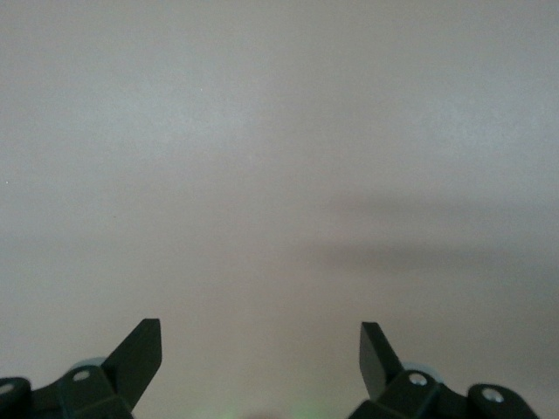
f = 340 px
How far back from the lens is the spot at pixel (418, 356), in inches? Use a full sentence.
Seen from the camera, the spot at pixel (418, 356) lies at a depth of 24.9 inches.

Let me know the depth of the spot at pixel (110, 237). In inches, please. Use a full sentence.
In this image, the depth of the spot at pixel (110, 237) is roughly 23.9 inches.

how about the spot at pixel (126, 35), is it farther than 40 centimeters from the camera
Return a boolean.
true

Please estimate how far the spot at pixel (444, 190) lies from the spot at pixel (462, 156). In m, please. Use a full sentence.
The straight-line distance between the spot at pixel (444, 190) and the spot at pixel (462, 156) is 0.064 meters.

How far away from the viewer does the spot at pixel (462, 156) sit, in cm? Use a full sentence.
The spot at pixel (462, 156) has a depth from the camera of 57.5 centimeters.

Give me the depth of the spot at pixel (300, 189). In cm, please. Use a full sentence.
In camera coordinates, the spot at pixel (300, 189) has a depth of 58.8 centimeters.

